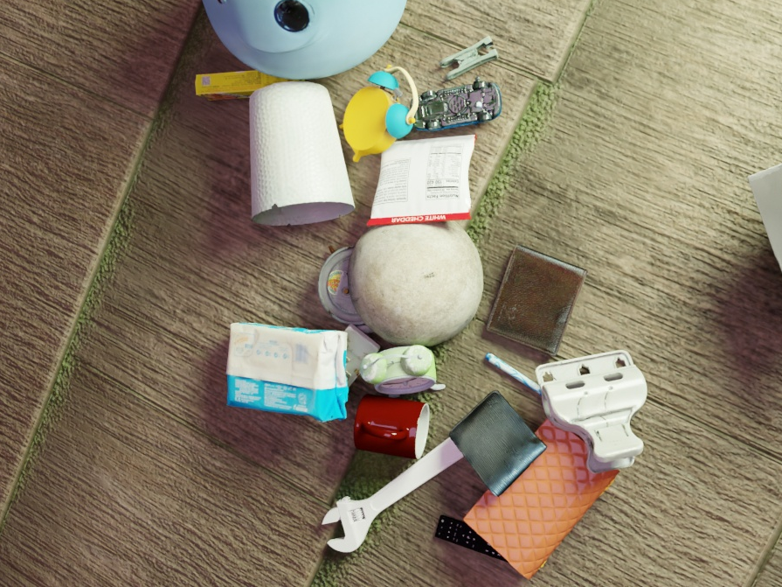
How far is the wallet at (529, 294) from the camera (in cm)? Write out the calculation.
Endpoints: (550, 257), (518, 343)
True size ≈ 11.8 cm
Size in pixels = sqrt((550 - 518)^2 + (343 - 257)^2) = 92 px
Focal length ≈ 800 px
Distance from the camera = focal length * true size / size in pixels = 800 * 11.8 / 92 = 102.6 cm
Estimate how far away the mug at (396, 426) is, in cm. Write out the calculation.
Endpoints: (354, 419), (428, 431)
True size ≈ 9.6 cm
Size in pixels = sqrt((428 - 354)^2 + (431 - 419)^2) = 75 px
Distance from the camera = focal length * true size / size in pixels = 800 * 9.6 / 75 = 102.4 cm
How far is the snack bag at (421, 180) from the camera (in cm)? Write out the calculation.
Endpoints: (373, 201), (471, 201)
True size ≈ 12.6 cm
Size in pixels = 471 - 373 = 98 px
Distance from the camera = focal length * true size / size in pixels = 800 * 12.6 / 98 = 102.9 cm
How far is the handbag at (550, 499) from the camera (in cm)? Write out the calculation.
Endpoints: (583, 440), (493, 548)
True size ≈ 17.6 cm
Size in pixels = sqrt((583 - 493)^2 + (548 - 440)^2) = 141 px
Distance from the camera = focal length * true size / size in pixels = 800 * 17.6 / 141 = 99.9 cm
